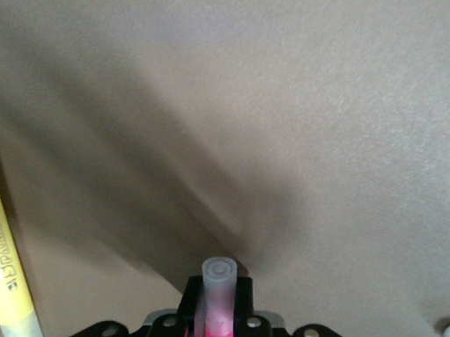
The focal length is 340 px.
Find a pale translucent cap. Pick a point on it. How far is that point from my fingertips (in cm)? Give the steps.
Where the fingertips would meet: at (219, 313), depth ~ 16.4 cm
Pale translucent cap: at (219, 268), depth ~ 14.5 cm
Ahead = object depth - fingertip depth = 14.5 - 16.4 = -1.9 cm
Right of the fingertips ~ 0.1 cm
Down from the fingertips ~ -2.6 cm
Straight-line distance = sqrt(ahead**2 + right**2 + down**2) = sqrt((-1.9)**2 + 0.1**2 + (-2.6)**2) = 3.2 cm
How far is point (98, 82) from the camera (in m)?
0.120
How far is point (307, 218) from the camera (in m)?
0.141
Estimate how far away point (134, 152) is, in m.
0.131
